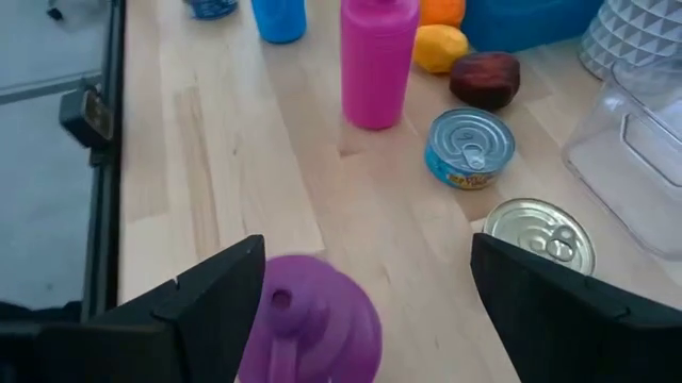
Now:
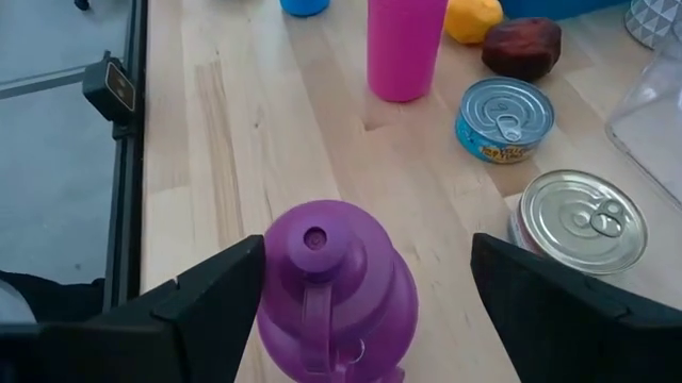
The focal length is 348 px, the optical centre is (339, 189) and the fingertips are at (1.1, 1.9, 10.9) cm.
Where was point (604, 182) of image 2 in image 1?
[558, 209]
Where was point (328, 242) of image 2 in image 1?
[292, 303]
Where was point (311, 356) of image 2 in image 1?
out of view
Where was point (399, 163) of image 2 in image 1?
[372, 189]
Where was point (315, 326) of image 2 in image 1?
[281, 376]
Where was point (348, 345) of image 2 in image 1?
[314, 382]
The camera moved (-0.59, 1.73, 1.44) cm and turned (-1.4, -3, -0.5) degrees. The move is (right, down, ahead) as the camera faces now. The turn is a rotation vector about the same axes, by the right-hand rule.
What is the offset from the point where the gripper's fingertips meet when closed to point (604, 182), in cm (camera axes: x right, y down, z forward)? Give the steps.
Same point in image 1: (558, 209)
Lens distortion: small
Without the rotation = (558, 209) rotated by (1.4, 3, 0.5) degrees = (584, 203)
Parallax in y = 203 - 182 = 21 px
Pixels from centre = 203 - 189 = 14 px
Depth = (focal length * move down - pixels from centre * move ahead) / parallax = (348 * 1.73 - 14 * 1.44) / 21 = (602.04 - 20.16) / 21 = 581.88 / 21 = 27.7 cm
Right of the camera ~ 21.4 cm
Down from the camera ~ -0.5 cm
From the fingertips = (right, down, depth) - fingertips = (21.4, -0.5, 27.7) - (1.1, 1.9, 10.9) = (20.3, -2.4, 16.8) cm
Between the fingers? no
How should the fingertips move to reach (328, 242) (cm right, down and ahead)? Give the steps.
Same point in image 1: (292, 303)
Lens distortion: small
Without the rotation = (292, 303) rotated by (1.4, 3, 0.5) degrees = (310, 293)
Parallax in y = 293 - 242 = 51 px
Pixels from centre = 293 - 189 = 104 px
Depth = (focal length * move down - pixels from centre * move ahead) / parallax = (348 * 1.73 - 104 * 1.44) / 51 = (602.04 - 149.76) / 51 = 452.28 / 51 = 8.9 cm
Right of the camera = (x - centre x) * depth / focal length = (328 - 339) * 8.9 / 348 = -0.3 cm
Down from the camera = (y - centre y) * depth / focal length = (242 - 189) * 8.9 / 348 = 1.4 cm
From the fingertips = (right, down, depth) - fingertips = (-0.3, 1.4, 8.9) - (1.1, 1.9, 10.9) = (-1.4, -0.5, -2.0) cm
Between the fingers? maybe
